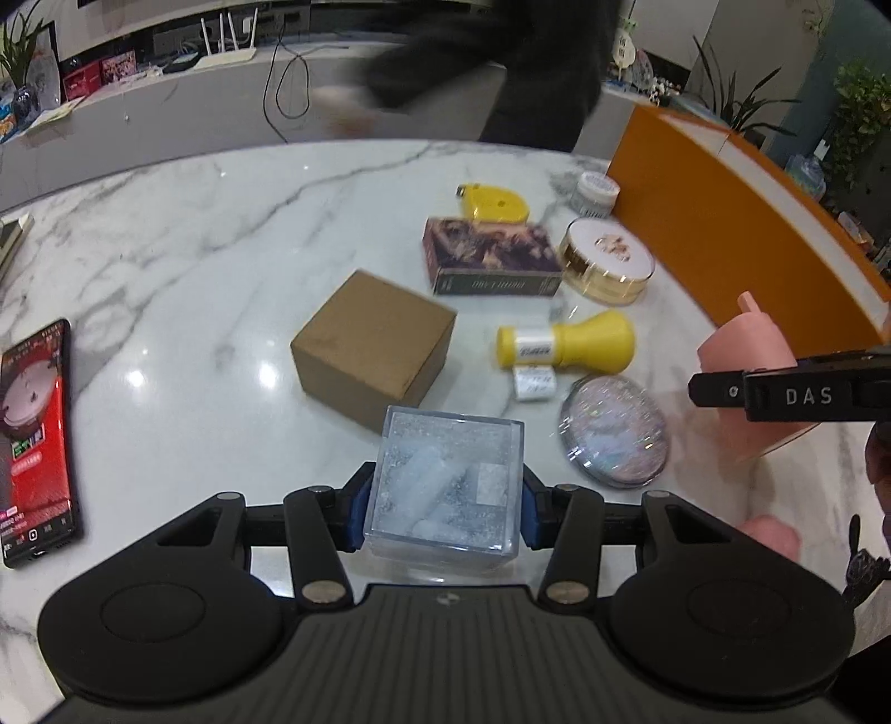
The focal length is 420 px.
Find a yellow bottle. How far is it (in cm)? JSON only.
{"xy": [598, 343], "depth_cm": 23.2}
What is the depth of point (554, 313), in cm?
28.1
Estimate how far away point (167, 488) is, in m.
0.172
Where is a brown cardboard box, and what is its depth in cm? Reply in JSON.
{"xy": [372, 350], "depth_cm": 18.4}
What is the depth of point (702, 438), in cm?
24.0
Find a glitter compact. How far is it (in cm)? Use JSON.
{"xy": [613, 433], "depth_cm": 21.8}
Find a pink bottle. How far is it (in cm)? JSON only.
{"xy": [750, 340], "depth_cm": 18.0}
